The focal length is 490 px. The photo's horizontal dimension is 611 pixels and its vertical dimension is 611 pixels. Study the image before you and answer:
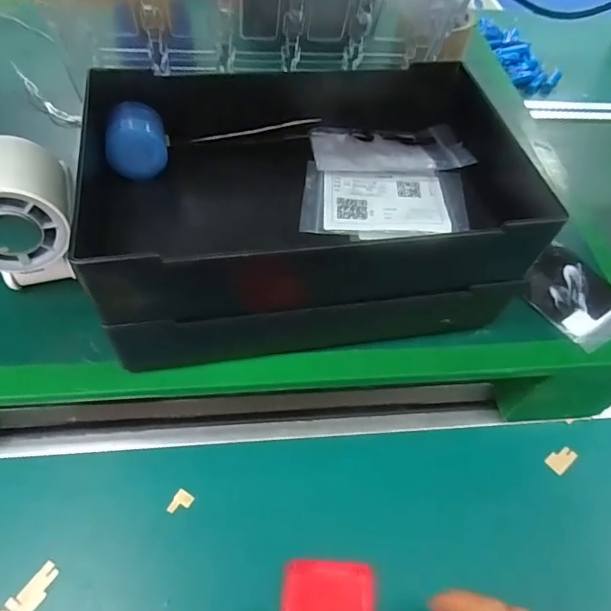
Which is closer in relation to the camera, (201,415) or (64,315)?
(64,315)

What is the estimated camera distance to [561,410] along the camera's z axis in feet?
1.34

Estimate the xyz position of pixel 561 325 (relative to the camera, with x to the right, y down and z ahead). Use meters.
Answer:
(0.187, 0.015, 0.358)

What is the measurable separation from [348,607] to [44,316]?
0.28 meters

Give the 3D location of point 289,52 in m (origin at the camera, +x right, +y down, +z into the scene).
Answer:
(-0.011, -0.172, 0.333)

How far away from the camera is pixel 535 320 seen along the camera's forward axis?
35.9cm

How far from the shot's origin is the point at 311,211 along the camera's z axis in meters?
0.32

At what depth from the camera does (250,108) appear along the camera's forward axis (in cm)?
37.6

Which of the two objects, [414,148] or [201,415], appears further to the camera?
[201,415]

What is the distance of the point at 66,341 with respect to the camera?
0.32 meters

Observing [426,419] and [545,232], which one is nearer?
[545,232]

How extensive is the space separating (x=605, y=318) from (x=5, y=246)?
409 mm

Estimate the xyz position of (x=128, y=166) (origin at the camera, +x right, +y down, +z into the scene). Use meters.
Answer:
(-0.111, -0.087, 0.306)

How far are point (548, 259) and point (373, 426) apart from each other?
0.637 feet

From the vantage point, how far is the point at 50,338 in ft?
1.06

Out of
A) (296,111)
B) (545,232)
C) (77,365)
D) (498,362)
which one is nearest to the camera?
(545,232)

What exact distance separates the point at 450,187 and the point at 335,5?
0.459 feet

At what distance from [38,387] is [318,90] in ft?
0.97

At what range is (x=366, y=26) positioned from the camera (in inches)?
12.79

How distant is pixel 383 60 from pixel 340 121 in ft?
0.17

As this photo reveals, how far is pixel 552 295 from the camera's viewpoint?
37.2cm

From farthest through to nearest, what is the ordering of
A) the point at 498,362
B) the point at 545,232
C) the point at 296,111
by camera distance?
1. the point at 296,111
2. the point at 498,362
3. the point at 545,232

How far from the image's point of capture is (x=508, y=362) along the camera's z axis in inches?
13.33
